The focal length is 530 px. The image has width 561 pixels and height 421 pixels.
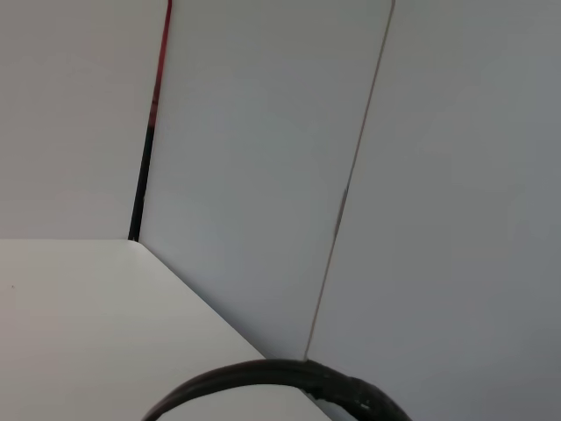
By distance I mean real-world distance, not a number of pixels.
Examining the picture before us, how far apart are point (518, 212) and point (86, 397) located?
36.5cm

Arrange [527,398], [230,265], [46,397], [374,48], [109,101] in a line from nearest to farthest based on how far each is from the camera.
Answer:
[527,398] → [46,397] → [374,48] → [230,265] → [109,101]

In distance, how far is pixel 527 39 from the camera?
0.368 m

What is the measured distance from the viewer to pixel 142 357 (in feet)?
1.696

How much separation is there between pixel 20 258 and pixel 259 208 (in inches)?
12.58

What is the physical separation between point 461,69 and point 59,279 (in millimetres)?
504

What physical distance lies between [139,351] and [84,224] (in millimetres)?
319

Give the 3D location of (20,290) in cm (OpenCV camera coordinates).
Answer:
(-29.2, 8.7, 58.9)

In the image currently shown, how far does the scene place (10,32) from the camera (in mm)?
640

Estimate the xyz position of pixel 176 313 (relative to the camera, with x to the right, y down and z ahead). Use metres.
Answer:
(-0.129, 0.119, 0.624)

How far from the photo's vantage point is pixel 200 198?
2.271 feet

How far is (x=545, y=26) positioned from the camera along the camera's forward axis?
1.173ft

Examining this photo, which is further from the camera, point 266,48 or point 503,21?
point 266,48

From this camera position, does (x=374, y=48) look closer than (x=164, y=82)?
Yes

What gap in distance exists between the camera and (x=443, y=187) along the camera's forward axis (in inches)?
16.41

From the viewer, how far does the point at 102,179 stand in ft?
2.533

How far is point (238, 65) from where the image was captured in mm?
623

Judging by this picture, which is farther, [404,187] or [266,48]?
[266,48]

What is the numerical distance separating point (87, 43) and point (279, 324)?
44.0 centimetres

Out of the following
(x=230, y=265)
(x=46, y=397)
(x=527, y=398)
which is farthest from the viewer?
(x=230, y=265)

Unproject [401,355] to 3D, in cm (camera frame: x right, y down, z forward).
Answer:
(9.7, 12.1, 44.9)

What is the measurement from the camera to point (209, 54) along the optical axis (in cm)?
67.1

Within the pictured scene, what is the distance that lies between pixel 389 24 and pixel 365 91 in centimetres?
5.9
